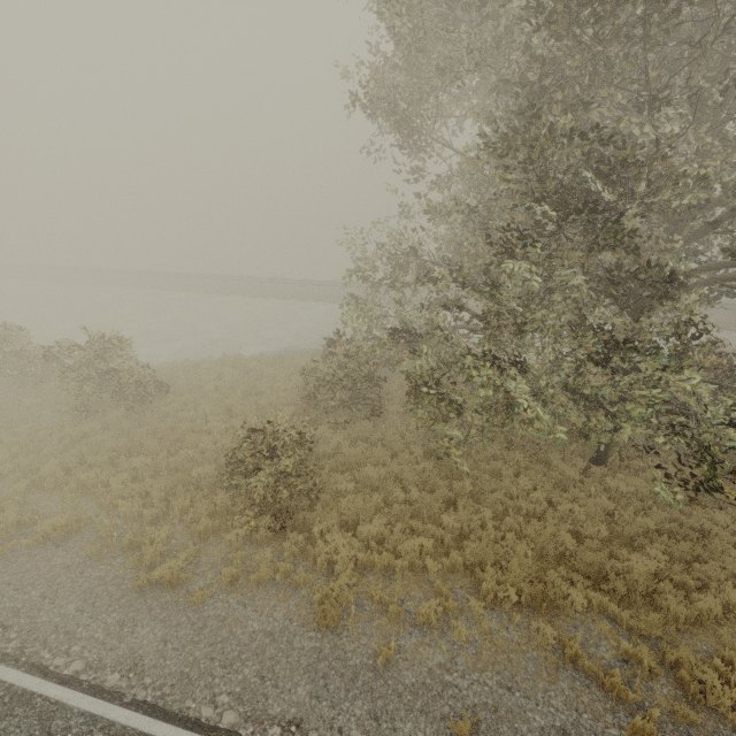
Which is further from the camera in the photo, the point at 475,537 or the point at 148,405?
the point at 148,405

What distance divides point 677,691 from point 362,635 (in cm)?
529

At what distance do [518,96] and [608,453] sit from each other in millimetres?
9900

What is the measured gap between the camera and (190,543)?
8.51 meters

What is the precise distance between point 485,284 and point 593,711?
7.48 metres

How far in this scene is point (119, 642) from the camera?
22.1 feet

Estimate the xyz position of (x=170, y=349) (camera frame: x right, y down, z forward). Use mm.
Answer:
(-11623, -1118, 21688)

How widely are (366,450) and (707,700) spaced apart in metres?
8.64

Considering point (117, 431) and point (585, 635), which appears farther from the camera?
point (117, 431)

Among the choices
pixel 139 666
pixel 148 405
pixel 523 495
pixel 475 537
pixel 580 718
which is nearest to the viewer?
pixel 580 718

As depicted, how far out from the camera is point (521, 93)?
8898mm

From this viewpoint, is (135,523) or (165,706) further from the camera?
(135,523)

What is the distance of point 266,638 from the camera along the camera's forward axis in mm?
6797

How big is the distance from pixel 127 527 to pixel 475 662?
843 centimetres

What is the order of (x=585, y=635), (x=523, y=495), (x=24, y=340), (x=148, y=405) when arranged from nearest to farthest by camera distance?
(x=585, y=635), (x=523, y=495), (x=148, y=405), (x=24, y=340)

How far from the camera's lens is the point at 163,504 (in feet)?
32.1

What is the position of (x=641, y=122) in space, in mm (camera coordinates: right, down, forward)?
(5468, -4915, 7367)

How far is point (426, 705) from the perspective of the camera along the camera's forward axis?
589 centimetres

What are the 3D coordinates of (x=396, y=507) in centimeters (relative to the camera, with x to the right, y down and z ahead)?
(70, 346, 912)

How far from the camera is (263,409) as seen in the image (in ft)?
46.5
